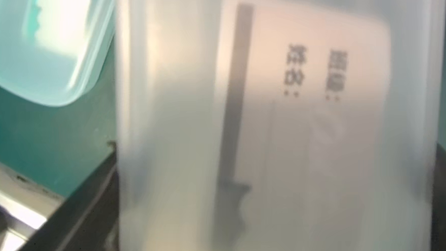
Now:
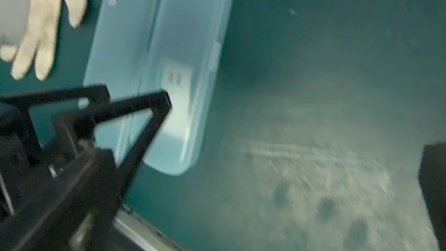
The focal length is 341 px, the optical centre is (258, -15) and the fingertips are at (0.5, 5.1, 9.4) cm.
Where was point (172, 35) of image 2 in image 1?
out of view
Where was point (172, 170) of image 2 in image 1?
[52, 99]
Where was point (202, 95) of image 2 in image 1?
out of view
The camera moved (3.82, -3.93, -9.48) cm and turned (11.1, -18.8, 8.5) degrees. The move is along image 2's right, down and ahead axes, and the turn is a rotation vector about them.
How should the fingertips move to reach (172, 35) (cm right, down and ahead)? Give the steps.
Same point in image 1: out of view, so can't triangulate
Depth by eye ~ 34.1 cm
Right of the camera ~ -8.5 cm
Down from the camera ~ 4.6 cm
From the fingertips = (right, down, depth) - fingertips = (-8.5, 4.6, 34.1) - (0.5, 5.1, 9.4) = (-9.0, -0.5, 24.7) cm
Between the fingers? no
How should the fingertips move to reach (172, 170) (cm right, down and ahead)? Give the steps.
Same point in image 1: (52, 99)
Lens distortion: small
With the camera's turn undone = (52, 99) rotated by (-11.1, 18.8, -8.5) degrees = (194, 180)
Parallax in x = 194 - 172 = 22 px
Pixels from centre = 194 - 258 = -64 px
Depth = (focal length * move right - pixels from centre * move ahead) / parallax = (341 * 3.82 - (-64) * (-9.48)) / 22 = (1302.62 - 606.72) / 22 = 695.9 / 22 = 31.6 cm
Right of the camera ~ -7.9 cm
Down from the camera ~ 16.1 cm
From the fingertips = (right, down, depth) - fingertips = (-7.9, 16.1, 31.6) - (0.5, 5.1, 9.4) = (-8.4, 11.0, 22.2) cm
Between the fingers? no
